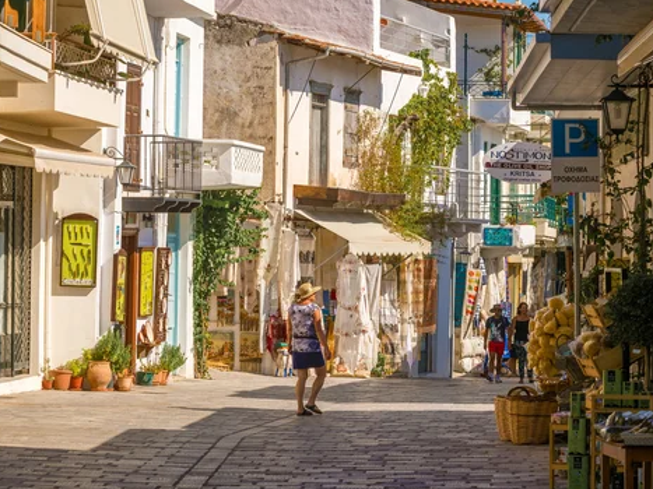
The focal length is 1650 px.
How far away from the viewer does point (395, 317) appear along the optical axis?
37.8 m

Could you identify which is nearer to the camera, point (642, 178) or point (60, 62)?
point (642, 178)

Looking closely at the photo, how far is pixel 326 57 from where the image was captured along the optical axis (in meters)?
36.7

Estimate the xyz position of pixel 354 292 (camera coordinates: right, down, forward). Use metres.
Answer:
(0.58, 1.01, 34.48)

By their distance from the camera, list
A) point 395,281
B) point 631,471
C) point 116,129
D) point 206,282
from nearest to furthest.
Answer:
point 631,471
point 116,129
point 206,282
point 395,281

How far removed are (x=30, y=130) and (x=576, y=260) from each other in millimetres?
10493

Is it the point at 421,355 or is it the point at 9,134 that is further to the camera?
the point at 421,355

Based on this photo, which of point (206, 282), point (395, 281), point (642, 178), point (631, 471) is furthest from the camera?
point (395, 281)

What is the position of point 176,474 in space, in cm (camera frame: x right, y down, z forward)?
(-130, 200, 1434)

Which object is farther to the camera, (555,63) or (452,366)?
(452,366)

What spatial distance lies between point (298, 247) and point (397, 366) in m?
4.33

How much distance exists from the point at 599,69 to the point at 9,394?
9.59m

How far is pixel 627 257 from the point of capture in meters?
17.4

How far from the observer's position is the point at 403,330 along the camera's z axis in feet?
124

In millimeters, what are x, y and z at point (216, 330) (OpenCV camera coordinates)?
(-2252, 1753, 33621)

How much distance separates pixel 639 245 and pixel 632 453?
683 centimetres

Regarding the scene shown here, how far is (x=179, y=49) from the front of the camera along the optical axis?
3096 cm

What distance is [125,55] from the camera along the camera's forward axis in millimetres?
24562

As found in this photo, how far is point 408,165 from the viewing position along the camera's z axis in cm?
4035

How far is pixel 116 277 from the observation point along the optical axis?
26.1 m

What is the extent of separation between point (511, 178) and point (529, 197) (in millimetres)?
31961

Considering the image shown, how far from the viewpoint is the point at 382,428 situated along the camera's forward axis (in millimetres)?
19013

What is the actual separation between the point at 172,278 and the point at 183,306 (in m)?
0.60
